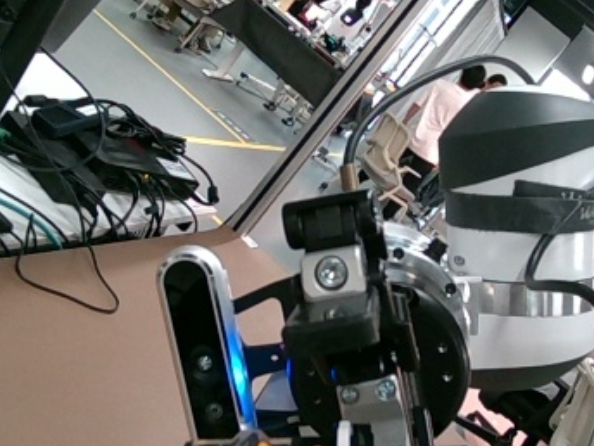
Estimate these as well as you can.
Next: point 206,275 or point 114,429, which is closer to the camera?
point 206,275
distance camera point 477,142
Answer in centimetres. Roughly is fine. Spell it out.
thirty-nine centimetres
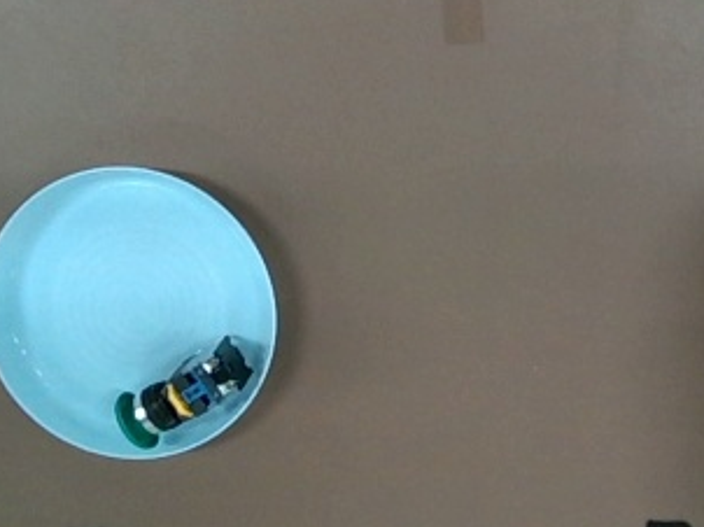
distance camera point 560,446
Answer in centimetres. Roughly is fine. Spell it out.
fifty-seven centimetres
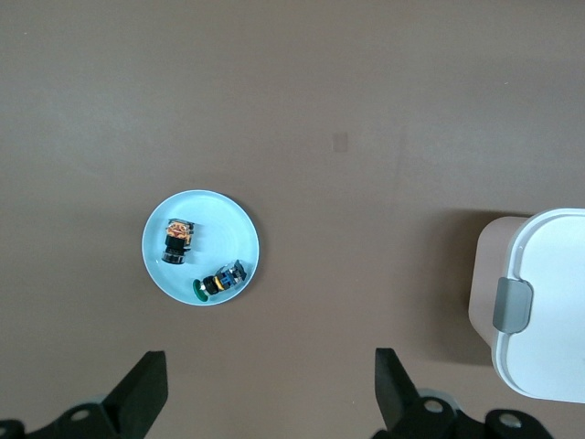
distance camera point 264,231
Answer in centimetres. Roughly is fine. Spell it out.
fifty-seven centimetres
